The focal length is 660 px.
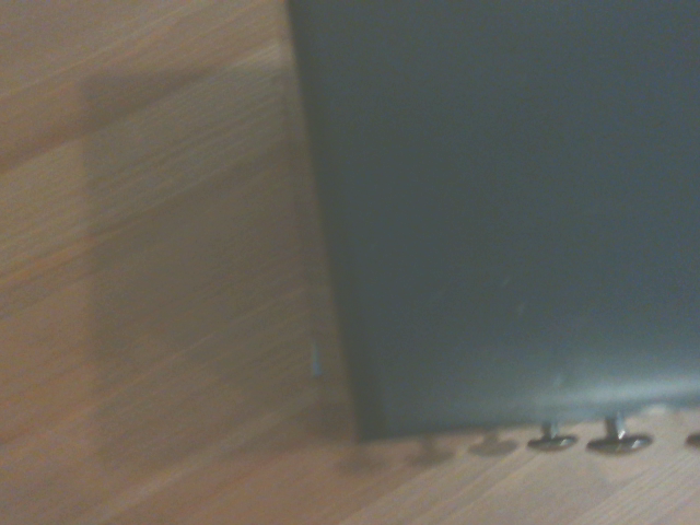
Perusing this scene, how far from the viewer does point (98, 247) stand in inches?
10.99

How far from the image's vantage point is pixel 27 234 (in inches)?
10.96

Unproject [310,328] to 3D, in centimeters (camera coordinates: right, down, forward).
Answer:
(-1.5, 2.4, 27.6)

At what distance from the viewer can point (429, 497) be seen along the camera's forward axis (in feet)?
0.865

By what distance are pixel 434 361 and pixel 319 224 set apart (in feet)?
0.114

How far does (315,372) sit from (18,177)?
15.1cm

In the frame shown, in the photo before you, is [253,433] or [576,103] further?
[253,433]

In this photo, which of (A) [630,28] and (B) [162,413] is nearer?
(A) [630,28]

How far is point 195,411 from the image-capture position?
10.45 inches

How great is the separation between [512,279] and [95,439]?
198 millimetres

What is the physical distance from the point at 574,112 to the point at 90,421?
0.704ft

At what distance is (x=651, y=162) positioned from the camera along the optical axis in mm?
133

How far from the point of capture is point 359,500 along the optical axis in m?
0.262

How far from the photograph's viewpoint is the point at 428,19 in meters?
0.139

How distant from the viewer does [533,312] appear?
124mm

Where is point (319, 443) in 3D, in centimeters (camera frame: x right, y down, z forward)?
(-1.1, 7.0, 26.6)

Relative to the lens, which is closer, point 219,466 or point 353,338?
point 353,338

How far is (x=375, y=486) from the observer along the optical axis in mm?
263

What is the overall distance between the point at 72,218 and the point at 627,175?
0.745ft

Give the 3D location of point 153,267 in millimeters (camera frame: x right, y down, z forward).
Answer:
(-81, -1, 279)

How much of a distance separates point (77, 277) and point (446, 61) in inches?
7.76
